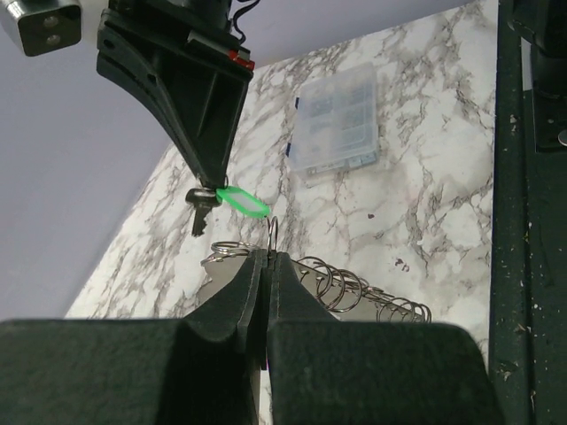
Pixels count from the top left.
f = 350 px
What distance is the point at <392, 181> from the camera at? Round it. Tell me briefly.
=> Depth: 47 cm.
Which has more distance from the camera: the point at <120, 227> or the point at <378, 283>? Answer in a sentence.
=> It's the point at <120, 227>.
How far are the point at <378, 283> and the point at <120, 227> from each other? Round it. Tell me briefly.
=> Looks like 60 cm.
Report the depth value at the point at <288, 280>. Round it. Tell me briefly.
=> Roughly 11 cm.
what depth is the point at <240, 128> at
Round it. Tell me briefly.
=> About 75 cm.
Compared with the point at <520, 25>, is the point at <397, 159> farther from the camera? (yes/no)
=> yes
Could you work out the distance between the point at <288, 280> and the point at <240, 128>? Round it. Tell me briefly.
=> Roughly 68 cm in a straight line.
